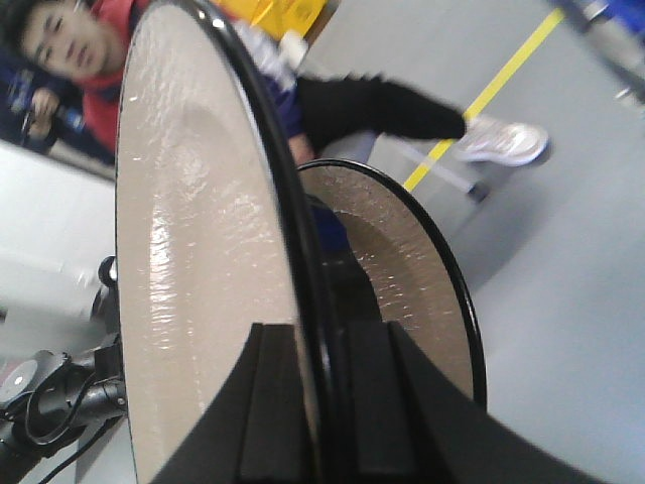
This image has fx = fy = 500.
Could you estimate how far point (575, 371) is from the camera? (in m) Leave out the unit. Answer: 1.198
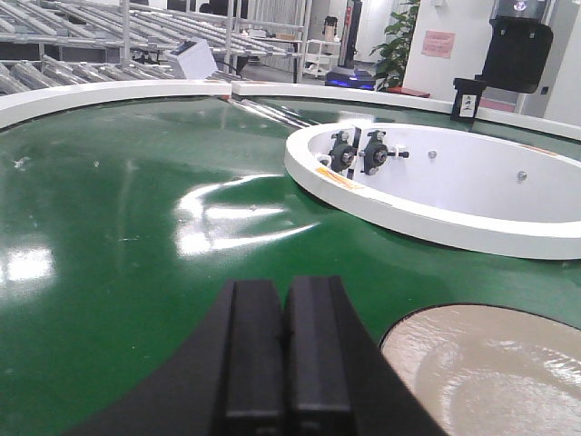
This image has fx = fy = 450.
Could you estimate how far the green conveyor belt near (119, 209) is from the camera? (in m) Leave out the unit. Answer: 0.545
